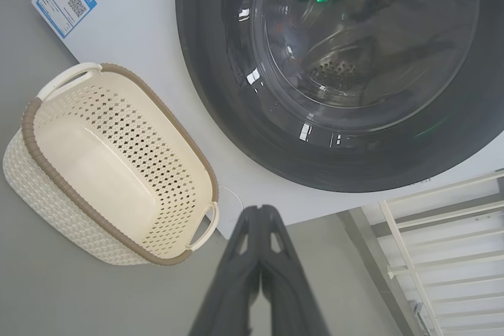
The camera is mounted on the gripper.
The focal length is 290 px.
If the camera swivels sideways, in which direction, left or right, does the basket at column 108, row 169 get centred before it is lost?

left

If the goal is to get the basket at column 108, row 169 nearer the photo's vertical midline, should I tap its left or right side?

left

